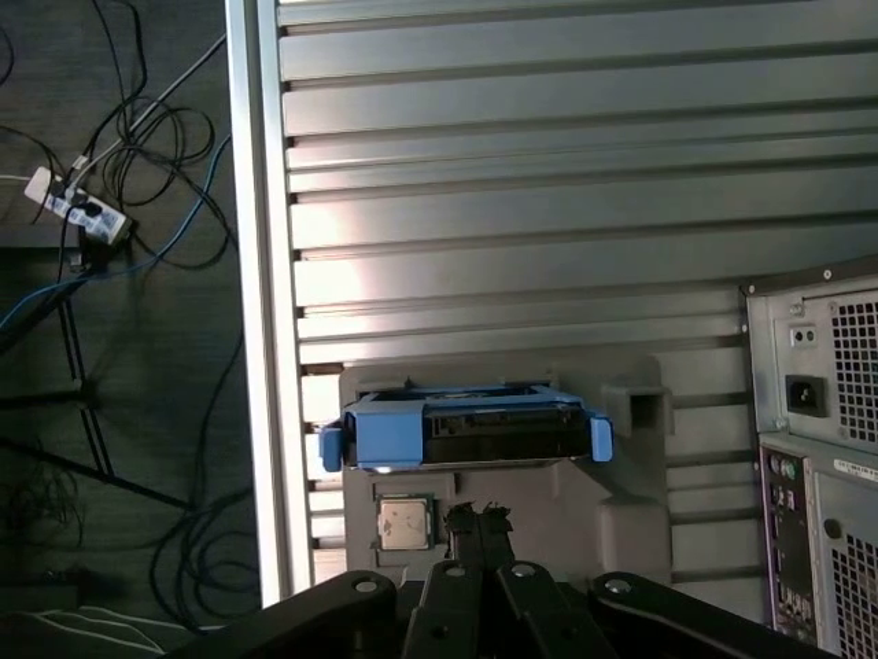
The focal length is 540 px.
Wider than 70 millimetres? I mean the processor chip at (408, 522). no
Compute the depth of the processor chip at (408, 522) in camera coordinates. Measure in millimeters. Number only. 351
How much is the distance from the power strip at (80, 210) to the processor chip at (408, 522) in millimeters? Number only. 1186
